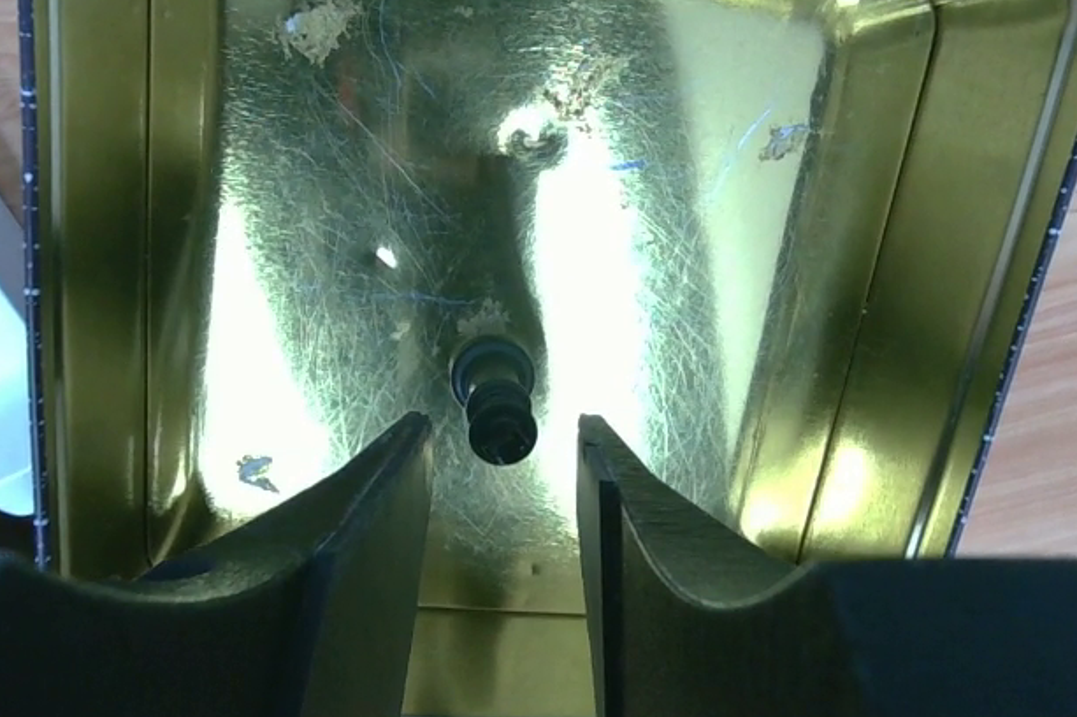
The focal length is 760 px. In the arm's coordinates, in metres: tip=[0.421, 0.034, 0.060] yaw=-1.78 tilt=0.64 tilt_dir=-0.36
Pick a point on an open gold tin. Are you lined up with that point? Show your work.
Open gold tin: at (1007, 266)
Going straight down, the gripper lands at: (502, 429)
Gap right in the image ≈ 0.095 m
Gap up in the image ≈ 0.033 m
Image right, in the arm's axes = (cos(yaw), sin(yaw)) = (cos(-1.78), sin(-1.78)) = (-0.208, -0.978)
Image up, in the arm's axes = (-sin(yaw), cos(yaw)) = (0.978, -0.208)
Move = gap right · image right + gap up · image up = 0.095 · (-0.208, -0.978) + 0.033 · (0.978, -0.208) = (0.013, -0.100) m
New position = tip + move = (0.421, 0.034) + (0.013, -0.100) = (0.434, -0.066) m
Distance to move = √(0.013² + (-0.100)²) = 0.101 m
Lined up (within 0.02 m)? 0.101 ≥ 0.02, so no
